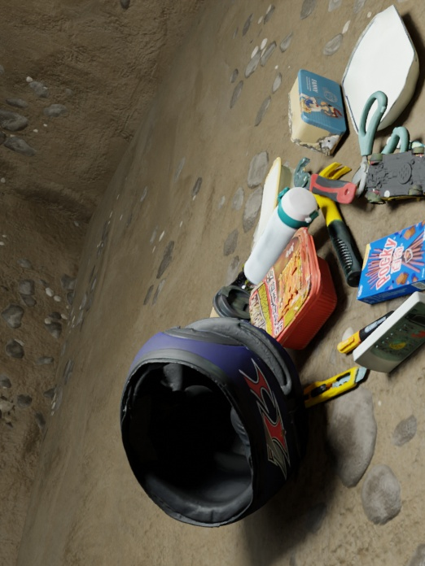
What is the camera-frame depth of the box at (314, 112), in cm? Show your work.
Edges: (317, 74), (317, 151)
Actual size across the view ≈ 13.9 cm
Size in the image = 151 - 74 = 77 px
Focal length ≈ 750 px
Depth = focal length * actual size / size in the image = 750 * 13.9 / 77 = 135.4 cm
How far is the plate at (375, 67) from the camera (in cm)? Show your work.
Edges: (399, 14), (354, 131)
Actual size across the view ≈ 20.5 cm
Size in the image = sqrt((399 - 354)^2 + (131 - 14)^2) = 125 px
Depth = focal length * actual size / size in the image = 750 * 20.5 / 125 = 123.0 cm
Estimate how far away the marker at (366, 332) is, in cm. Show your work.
Edges: (340, 353), (391, 310)
Actual size across the view ≈ 9.0 cm
Size in the image = sqrt((391 - 340)^2 + (353 - 310)^2) = 67 px
Depth = focal length * actual size / size in the image = 750 * 9.0 / 67 = 100.7 cm
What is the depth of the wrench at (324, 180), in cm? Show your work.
Edges: (295, 168), (356, 190)
Actual size across the view ≈ 10.7 cm
Size in the image = sqrt((356 - 295)^2 + (190 - 168)^2) = 65 px
Depth = focal length * actual size / size in the image = 750 * 10.7 / 65 = 123.5 cm
